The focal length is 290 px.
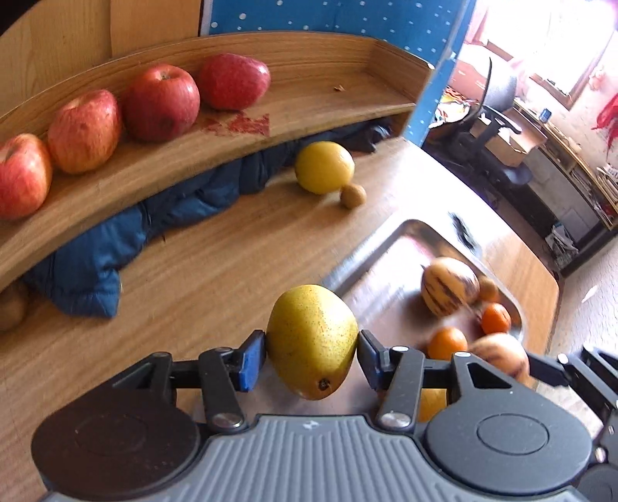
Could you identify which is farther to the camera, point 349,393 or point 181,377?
point 349,393

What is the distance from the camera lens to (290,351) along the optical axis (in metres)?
0.124

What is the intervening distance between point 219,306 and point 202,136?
0.463 ft

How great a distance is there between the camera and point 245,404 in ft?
0.569

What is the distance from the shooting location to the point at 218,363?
0.088 metres

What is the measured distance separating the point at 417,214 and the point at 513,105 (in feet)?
5.974

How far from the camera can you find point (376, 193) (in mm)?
320

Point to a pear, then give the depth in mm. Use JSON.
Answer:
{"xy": [311, 340], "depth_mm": 123}

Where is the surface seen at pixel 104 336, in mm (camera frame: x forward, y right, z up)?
(171, -157, -52)

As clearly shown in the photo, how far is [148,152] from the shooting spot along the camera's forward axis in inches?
7.41

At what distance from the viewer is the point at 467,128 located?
4.345 feet

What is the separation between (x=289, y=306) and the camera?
0.445 ft

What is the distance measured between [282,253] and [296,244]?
0.017m

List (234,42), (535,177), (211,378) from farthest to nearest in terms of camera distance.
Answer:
1. (535,177)
2. (234,42)
3. (211,378)

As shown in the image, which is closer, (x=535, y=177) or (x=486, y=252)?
(x=486, y=252)

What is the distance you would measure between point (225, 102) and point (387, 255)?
0.211 m

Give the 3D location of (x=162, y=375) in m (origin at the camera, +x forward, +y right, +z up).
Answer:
(0.077, -0.047, -0.034)

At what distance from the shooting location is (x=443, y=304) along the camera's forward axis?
21.8cm
